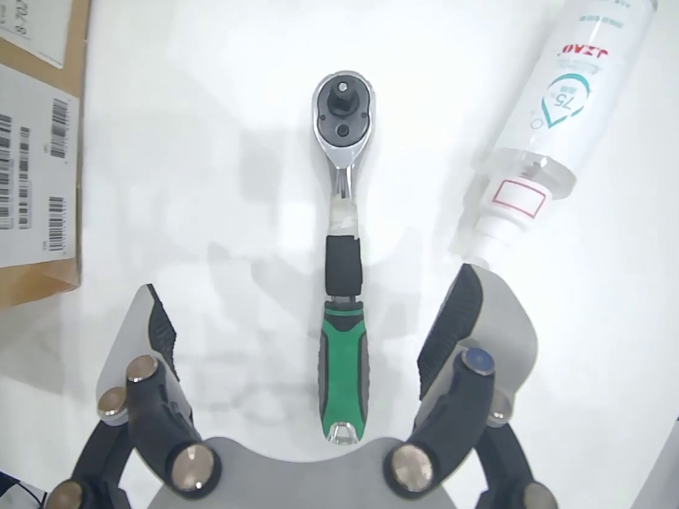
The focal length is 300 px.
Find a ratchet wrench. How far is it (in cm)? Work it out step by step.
Pixel: (342, 263)
Edges: (343, 71), (343, 444)
Size in the image = 444 - 71 = 373 px
True size ~ 18.7 cm
Distance = focal length * true size / size in the image = 300 * 18.7 / 373 = 15.0 cm
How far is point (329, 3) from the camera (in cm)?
15.9
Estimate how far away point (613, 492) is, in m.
0.177
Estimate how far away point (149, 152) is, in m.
0.183
